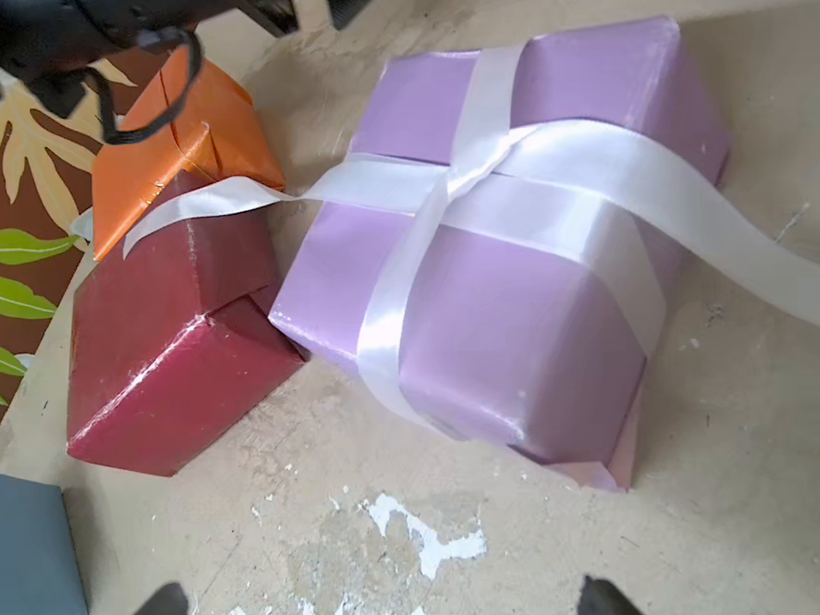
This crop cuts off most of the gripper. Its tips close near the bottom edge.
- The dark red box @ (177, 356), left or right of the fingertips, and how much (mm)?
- Left by 111 mm
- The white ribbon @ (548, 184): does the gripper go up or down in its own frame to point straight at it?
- Up
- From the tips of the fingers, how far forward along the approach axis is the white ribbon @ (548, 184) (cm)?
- 9.8 cm
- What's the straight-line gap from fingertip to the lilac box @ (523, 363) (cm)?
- 7.7 cm
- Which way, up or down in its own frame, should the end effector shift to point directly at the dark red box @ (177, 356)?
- Down
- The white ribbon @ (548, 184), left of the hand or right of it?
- Right
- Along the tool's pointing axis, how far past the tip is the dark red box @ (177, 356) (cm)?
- 17.6 cm
